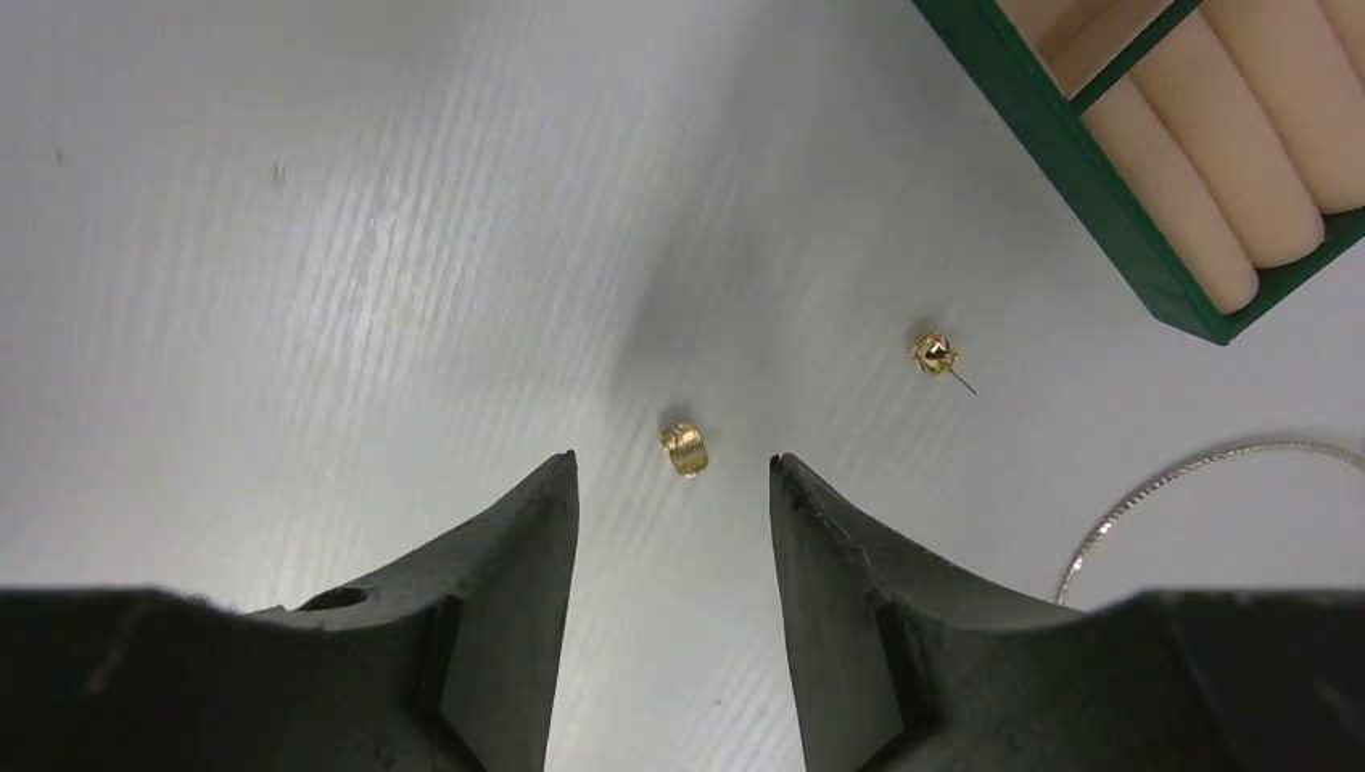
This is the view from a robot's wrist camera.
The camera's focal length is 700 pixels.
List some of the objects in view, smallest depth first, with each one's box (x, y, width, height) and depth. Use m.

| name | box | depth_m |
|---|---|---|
| green jewelry box | [914, 0, 451, 344] | 0.133 |
| small gold earring | [911, 330, 66, 64] | 0.171 |
| small gold earring | [660, 423, 48, 55] | 0.178 |

